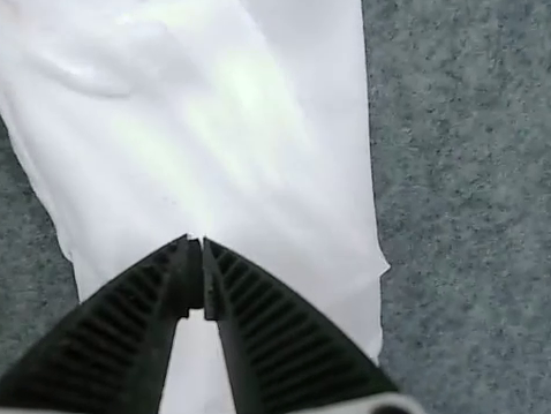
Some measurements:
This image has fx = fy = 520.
distance from camera to the spot at pixel 360,185: 19.7 cm
the spot at pixel 297,388 distance from the spot at pixel 52,181: 11.5 cm
the spot at pixel 295,234–the spot at pixel 360,185 distance: 3.0 cm
farther of the spot at pixel 95,345 and the spot at pixel 295,234: The spot at pixel 295,234
the spot at pixel 297,388 z distance from camera: 8.9 cm
